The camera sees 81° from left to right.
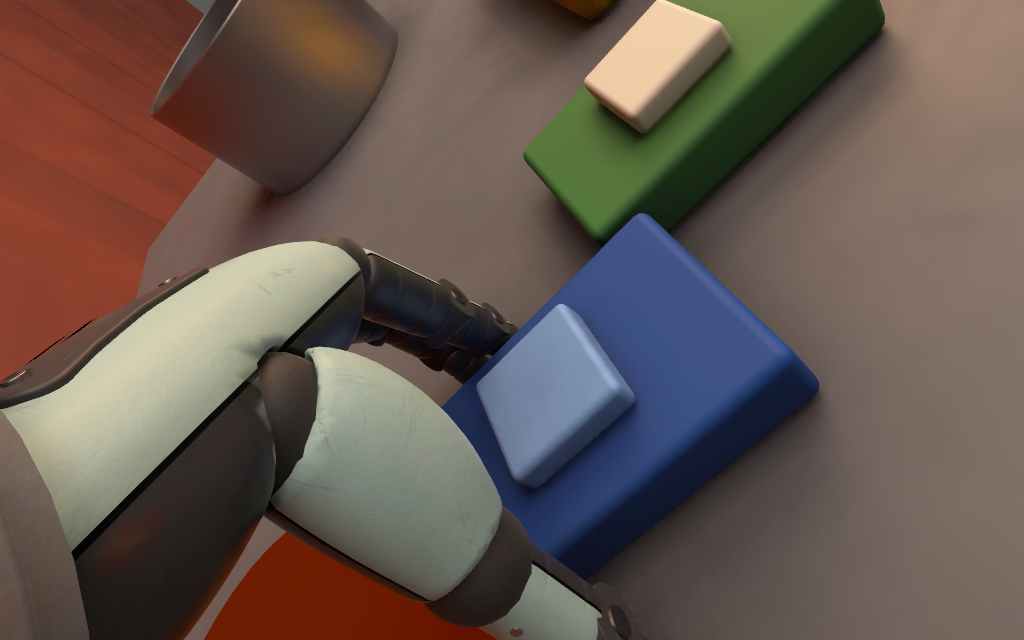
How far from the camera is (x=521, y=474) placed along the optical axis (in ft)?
0.43

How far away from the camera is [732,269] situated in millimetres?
151

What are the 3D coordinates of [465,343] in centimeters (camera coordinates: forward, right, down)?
(16.1, -1.3, 0.6)

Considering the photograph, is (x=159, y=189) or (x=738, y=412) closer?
(x=738, y=412)

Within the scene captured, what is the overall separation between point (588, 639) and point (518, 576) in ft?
0.06

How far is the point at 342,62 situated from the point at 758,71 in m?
0.29

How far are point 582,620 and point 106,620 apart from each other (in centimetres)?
6.9

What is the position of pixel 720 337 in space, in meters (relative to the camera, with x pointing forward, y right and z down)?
(0.122, 0.042, 0.004)

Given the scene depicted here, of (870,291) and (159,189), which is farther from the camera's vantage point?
(159,189)

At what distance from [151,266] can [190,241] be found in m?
0.11

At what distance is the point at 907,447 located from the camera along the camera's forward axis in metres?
0.11

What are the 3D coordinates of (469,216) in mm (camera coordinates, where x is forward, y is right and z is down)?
(247, -18, -43)

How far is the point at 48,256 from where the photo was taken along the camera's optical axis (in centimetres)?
66.0

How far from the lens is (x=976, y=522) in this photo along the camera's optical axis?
9.8 cm

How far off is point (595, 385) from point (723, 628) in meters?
0.05

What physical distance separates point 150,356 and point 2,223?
0.78 meters

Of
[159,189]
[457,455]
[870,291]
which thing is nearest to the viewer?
[457,455]

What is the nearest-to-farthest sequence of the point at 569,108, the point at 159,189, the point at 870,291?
1. the point at 870,291
2. the point at 569,108
3. the point at 159,189

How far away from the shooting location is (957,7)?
141 millimetres

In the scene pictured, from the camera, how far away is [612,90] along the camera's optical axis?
168mm

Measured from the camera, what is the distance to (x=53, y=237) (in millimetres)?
686

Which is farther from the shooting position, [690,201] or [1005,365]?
[690,201]

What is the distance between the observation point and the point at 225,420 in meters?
0.07
